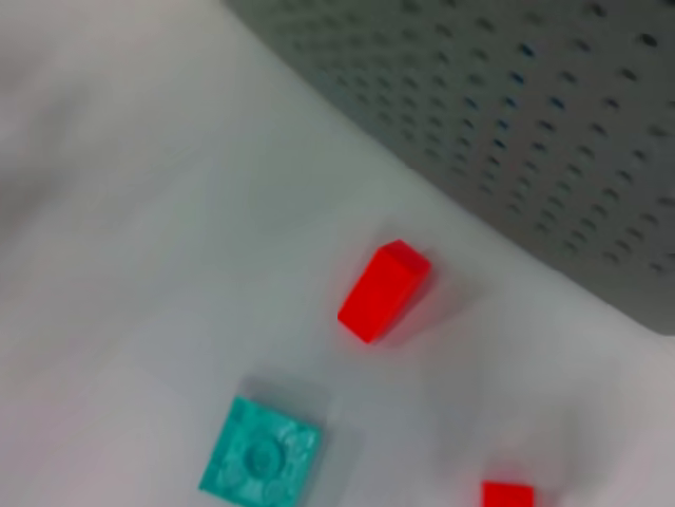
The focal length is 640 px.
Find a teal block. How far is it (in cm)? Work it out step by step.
Pixel: (261, 457)
Edge pixels: (217, 440), (310, 478)
Size in pixels = sqrt((310 - 217)^2 + (478 - 440)^2) = 100 px
True size ≈ 3.4 cm
Distance from the camera = focal length * true size / size in pixels = 640 * 3.4 / 100 = 21.8 cm
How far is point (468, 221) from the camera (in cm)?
23.9
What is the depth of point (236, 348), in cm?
23.5
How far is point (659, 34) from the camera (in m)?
0.10
